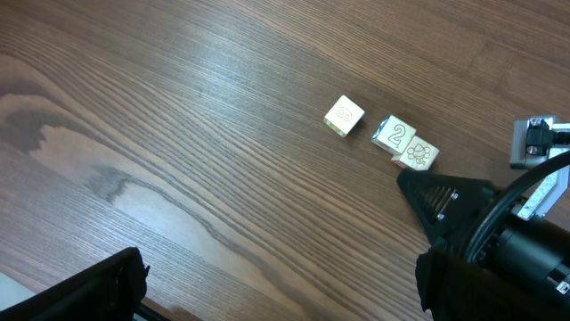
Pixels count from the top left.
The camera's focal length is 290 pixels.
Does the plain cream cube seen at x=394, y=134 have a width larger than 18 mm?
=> yes
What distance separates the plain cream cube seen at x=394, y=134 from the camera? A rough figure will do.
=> 0.29 m
